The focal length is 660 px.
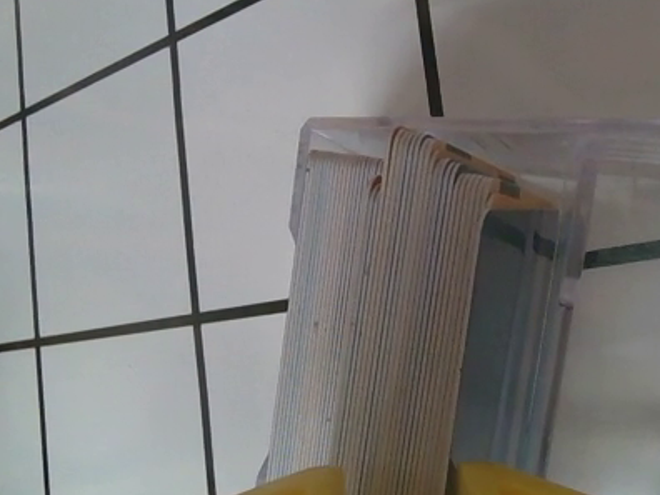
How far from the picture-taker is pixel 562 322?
5.89 inches

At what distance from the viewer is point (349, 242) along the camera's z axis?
0.381ft

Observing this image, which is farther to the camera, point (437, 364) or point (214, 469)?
point (214, 469)

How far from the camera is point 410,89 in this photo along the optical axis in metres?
0.178

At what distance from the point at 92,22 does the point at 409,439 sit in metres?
0.229

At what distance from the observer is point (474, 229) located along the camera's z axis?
101 mm

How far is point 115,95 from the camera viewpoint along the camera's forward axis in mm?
259

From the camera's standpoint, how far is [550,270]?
0.151m

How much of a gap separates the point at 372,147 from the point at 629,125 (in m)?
0.063

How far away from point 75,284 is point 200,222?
7.6cm

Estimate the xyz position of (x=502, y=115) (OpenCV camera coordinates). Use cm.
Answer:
(4.3, -3.3, 16.1)

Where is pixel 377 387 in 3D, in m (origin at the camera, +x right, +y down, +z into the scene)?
(0.008, 0.024, 0.111)

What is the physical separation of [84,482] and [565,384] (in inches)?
7.83

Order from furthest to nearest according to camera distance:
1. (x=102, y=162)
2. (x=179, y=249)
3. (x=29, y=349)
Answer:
(x=29, y=349), (x=102, y=162), (x=179, y=249)

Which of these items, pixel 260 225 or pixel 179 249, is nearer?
pixel 260 225

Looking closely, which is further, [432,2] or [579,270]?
[432,2]

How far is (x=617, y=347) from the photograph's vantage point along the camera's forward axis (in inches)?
5.60

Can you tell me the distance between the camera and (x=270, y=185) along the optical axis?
0.208m

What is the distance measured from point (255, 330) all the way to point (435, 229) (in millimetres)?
116

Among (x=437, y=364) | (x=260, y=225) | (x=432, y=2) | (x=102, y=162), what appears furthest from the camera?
(x=102, y=162)

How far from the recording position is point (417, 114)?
17.7 centimetres

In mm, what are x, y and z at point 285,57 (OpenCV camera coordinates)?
(-13, -59, 206)
